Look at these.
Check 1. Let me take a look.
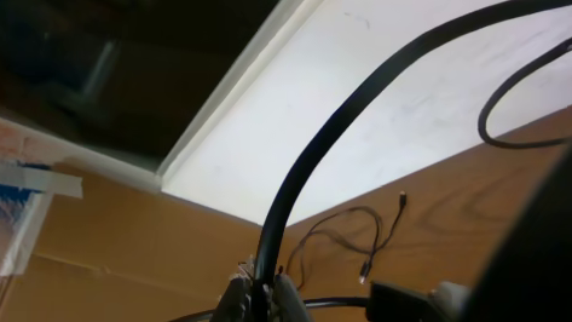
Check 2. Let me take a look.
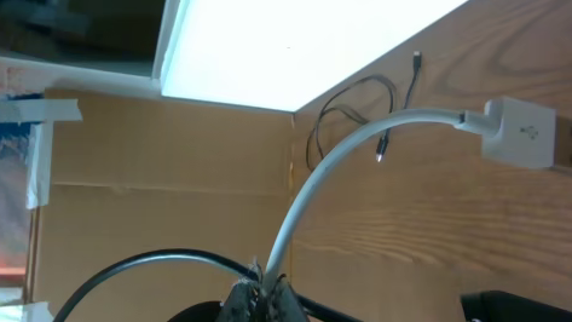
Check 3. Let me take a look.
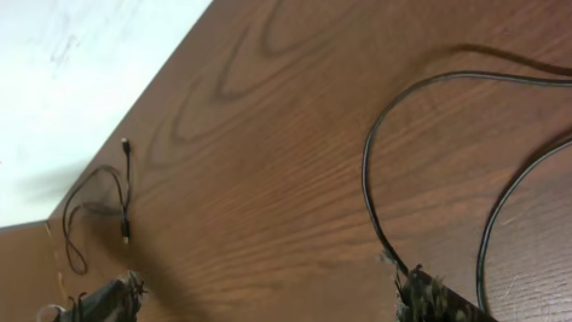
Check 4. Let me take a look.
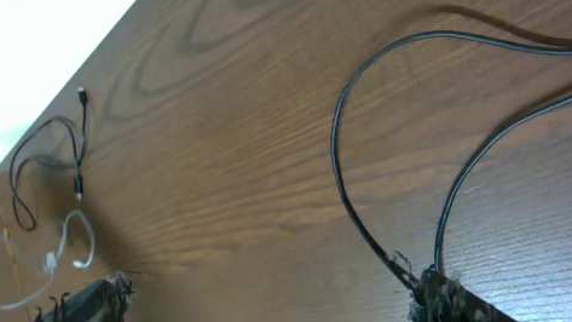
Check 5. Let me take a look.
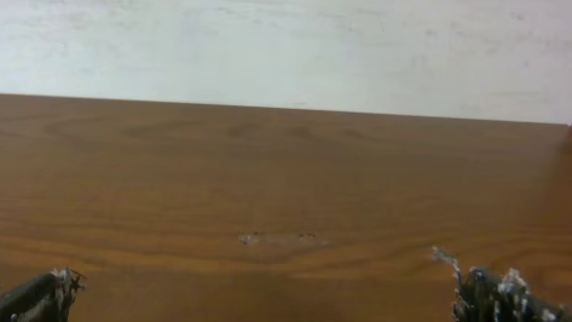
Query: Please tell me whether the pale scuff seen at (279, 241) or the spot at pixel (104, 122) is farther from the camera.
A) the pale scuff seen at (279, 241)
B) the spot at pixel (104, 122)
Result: B
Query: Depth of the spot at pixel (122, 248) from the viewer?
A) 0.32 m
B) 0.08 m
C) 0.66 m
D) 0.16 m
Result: A
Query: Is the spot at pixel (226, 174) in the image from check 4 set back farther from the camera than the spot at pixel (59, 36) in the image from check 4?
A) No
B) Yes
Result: A
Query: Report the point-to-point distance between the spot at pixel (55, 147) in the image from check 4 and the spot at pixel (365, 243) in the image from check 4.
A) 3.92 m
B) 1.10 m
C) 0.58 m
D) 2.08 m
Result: C
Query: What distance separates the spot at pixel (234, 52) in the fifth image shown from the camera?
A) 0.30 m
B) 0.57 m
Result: B
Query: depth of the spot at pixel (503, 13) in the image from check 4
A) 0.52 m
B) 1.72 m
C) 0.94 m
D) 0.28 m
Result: D
